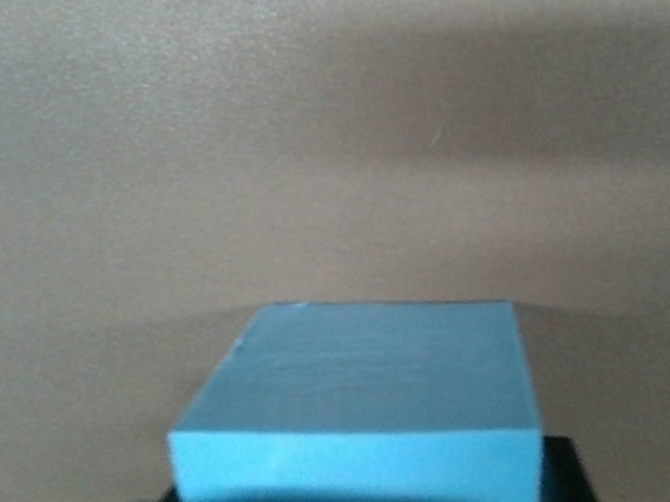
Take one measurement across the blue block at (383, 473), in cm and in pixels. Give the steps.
Actual size ≈ 6.1 cm
Opposite edges: (176, 473), (538, 473)
Size in pixels = 538 - 176 = 362 px
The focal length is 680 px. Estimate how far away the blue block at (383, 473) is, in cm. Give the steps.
Depth = focal length · actual size / size in pixels = 680 · 6.1 / 362 = 11.5 cm
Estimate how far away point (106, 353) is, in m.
0.166
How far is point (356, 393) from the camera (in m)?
0.122
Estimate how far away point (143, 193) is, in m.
0.156
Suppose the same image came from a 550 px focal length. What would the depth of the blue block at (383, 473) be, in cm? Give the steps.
Depth = focal length · actual size / size in pixels = 550 · 6.1 / 362 = 9.3 cm
